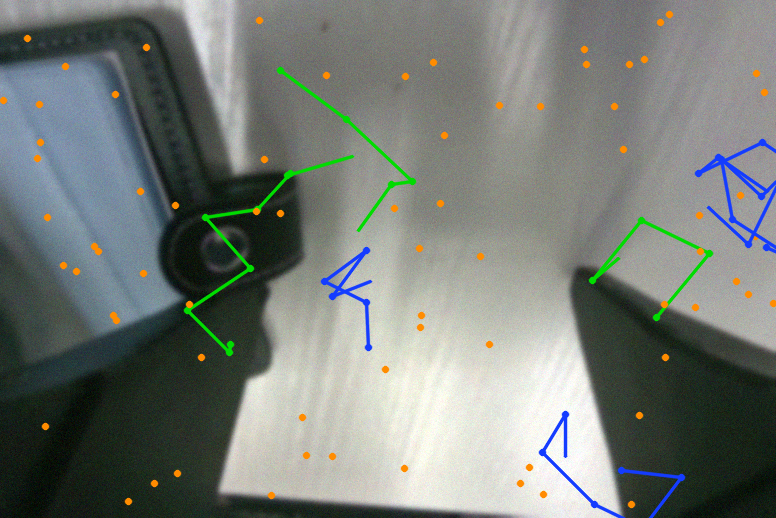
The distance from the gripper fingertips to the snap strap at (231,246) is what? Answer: 51 millimetres
